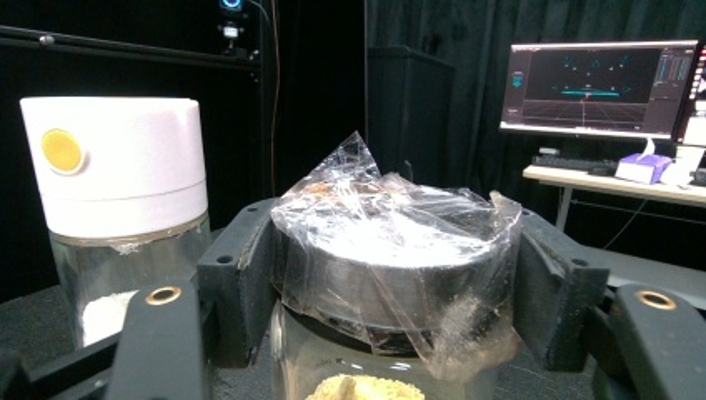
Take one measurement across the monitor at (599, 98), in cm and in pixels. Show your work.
Actual size ≈ 34.7 cm
Edges: (599, 44), (599, 135)
Size in the image = 135 - 44 = 91 px
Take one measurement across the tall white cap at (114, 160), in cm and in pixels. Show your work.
Actual size ≈ 4.8 cm
Edges: (109, 97), (121, 235)
Size in the image = √((121 - 109)² + (235 - 97)²) = 139 px
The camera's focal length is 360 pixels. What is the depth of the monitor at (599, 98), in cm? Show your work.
Distance from the camera = focal length · actual size / size in the image = 360 · 34.7 / 91 = 137.3 cm
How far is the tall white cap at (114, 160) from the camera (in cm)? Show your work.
Distance from the camera = focal length · actual size / size in the image = 360 · 4.8 / 139 = 12.4 cm
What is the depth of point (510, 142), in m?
1.826
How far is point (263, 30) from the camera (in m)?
1.284
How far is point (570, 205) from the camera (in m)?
1.574
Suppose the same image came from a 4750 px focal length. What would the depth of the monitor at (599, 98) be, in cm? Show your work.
Distance from the camera = focal length · actual size / size in the image = 4750 · 34.7 / 91 = 1811.3 cm
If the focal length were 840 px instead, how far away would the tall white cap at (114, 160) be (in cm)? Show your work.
Distance from the camera = focal length · actual size / size in the image = 840 · 4.8 / 139 = 29.0 cm
